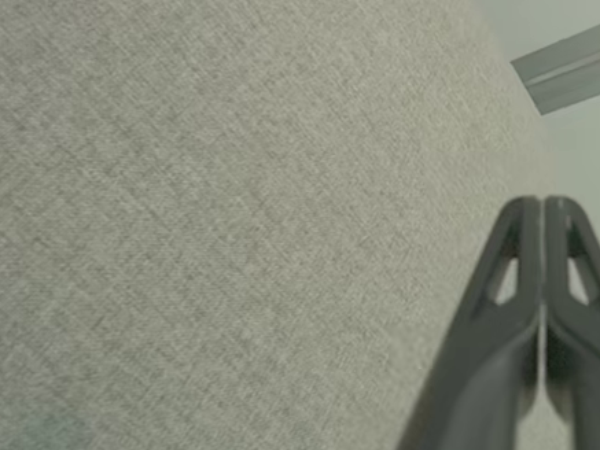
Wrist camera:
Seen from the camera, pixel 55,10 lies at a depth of 189 millimeters.
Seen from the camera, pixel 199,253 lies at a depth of 199 millimeters.
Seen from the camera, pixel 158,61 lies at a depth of 206 millimeters.
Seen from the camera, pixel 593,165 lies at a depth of 753 millimeters.
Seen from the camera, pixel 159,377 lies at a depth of 184 millimeters.
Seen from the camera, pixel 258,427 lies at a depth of 199 millimeters.
